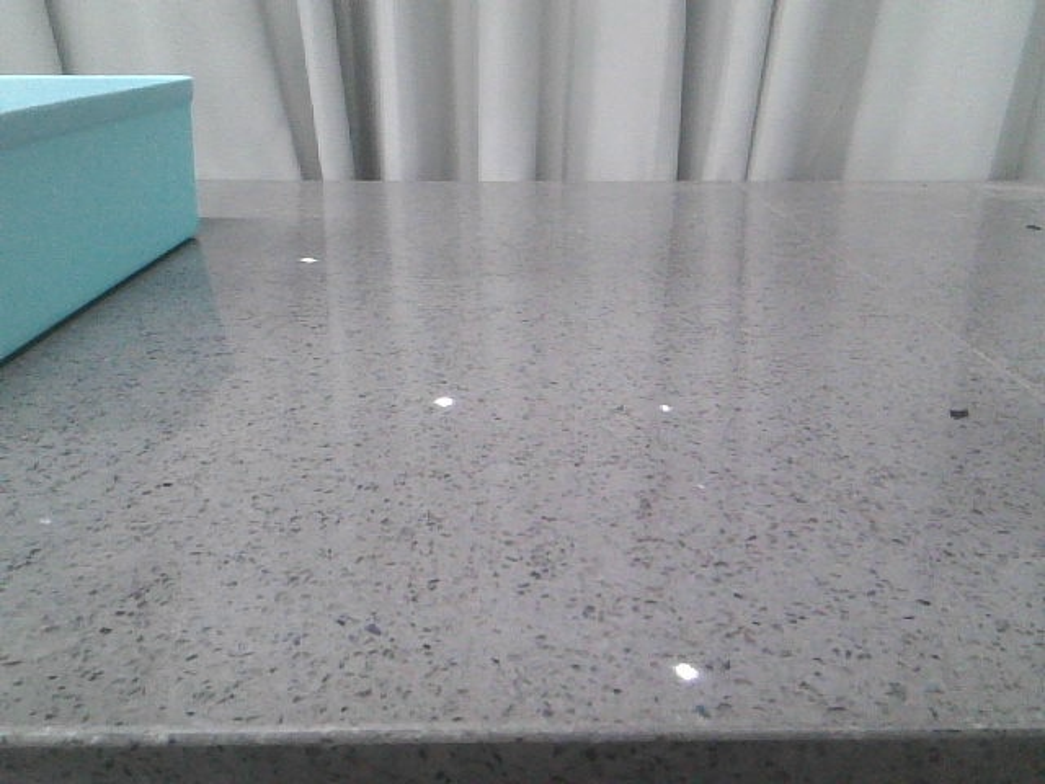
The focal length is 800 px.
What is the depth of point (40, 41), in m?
0.70
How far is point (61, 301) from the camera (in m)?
0.38
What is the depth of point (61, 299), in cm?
38.2
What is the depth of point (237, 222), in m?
0.77
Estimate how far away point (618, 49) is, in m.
0.72
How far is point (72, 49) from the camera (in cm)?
73.4
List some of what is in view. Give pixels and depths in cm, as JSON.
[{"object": "grey pleated curtain", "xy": [288, 90], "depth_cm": 78.8}]
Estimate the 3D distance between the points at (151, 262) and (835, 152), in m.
0.64
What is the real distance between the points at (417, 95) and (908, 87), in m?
0.47
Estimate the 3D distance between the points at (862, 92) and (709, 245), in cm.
21.5
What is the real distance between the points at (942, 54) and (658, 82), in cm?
27.2
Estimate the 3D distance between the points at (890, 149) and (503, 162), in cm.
37.9
